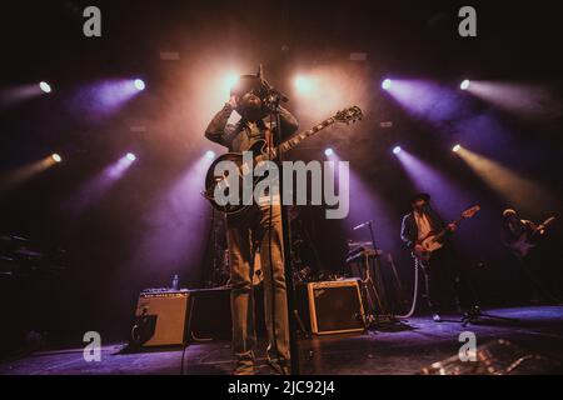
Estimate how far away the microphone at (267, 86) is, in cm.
207.0
